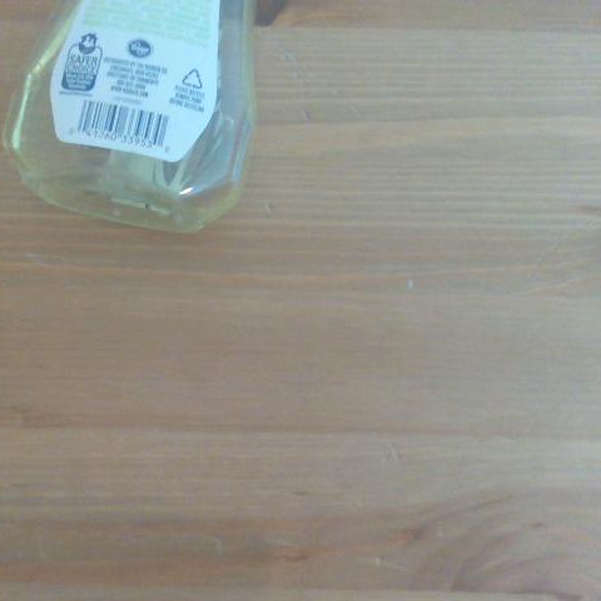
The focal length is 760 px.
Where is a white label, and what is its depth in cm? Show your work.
Location: (135, 71)
Edges: (51, 80), (217, 80)
Size in the image = 217 - 51 = 166 px
Physical size ~ 5.9 cm
Depth = focal length * physical size / size in the image = 760 * 5.9 / 166 = 27.0 cm
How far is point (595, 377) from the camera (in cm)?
29.4
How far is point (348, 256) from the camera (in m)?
0.302
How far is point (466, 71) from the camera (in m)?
0.316
